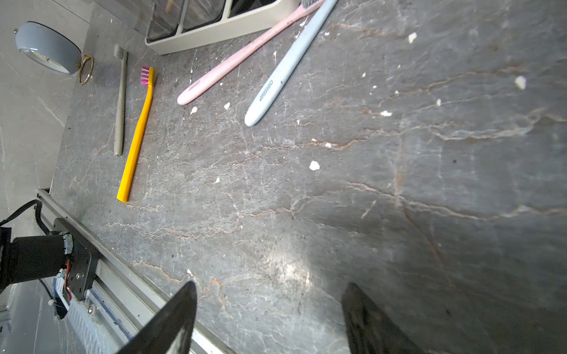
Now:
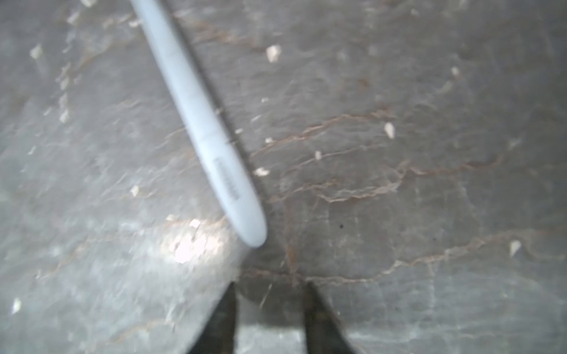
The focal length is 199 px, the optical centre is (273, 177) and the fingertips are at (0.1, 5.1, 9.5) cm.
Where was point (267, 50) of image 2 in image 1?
[409, 36]
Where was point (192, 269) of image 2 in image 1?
[318, 176]
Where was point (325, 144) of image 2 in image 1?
[447, 94]
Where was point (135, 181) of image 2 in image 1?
[301, 115]
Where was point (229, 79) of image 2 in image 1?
[377, 55]
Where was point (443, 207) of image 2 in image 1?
out of view
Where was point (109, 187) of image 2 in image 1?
[286, 118]
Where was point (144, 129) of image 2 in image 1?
[315, 87]
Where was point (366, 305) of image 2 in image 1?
[475, 245]
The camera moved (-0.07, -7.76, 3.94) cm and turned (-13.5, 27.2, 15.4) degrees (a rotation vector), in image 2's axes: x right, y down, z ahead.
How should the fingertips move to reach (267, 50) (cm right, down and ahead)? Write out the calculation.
Match in image 1: (409, 36)
Lens distortion: small, but non-square pixels can throw off triangulation
Depth by eye ≈ 8.4 cm
Right of the camera ≈ -0.3 cm
Down from the camera ≈ -5.0 cm
Offset = (right, down, depth) - fingertips = (-0.3, -5.0, 8.4) - (0.1, 5.1, 9.5) = (-0.4, -10.1, -1.1) cm
Between the fingers? no
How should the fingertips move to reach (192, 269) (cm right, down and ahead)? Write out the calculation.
Match in image 1: (318, 176)
Lens distortion: small
With the camera's turn undone = (318, 176) rotated by (13.5, -27.2, -15.4) degrees = (214, 128)
Disparity in y = 128 - 269 = -141 px
Pixels from centre = 128 - 177 = -49 px
Depth = (focal length · move down - pixels from centre · move ahead) / disparity = (199 · (-7.76) - (-49) · 3.94) / (-141) = (-1544.24 - (-193.06)) / (-141) = -1351.18 / (-141) = 9.6 cm
Right of the camera ≈ -3.9 cm
Down from the camera ≈ 4.1 cm
Offset = (right, down, depth) - fingertips = (-3.9, 4.1, 9.6) - (0.1, 5.1, 9.5) = (-4.0, -1.0, 0.1) cm
Between the fingers? maybe
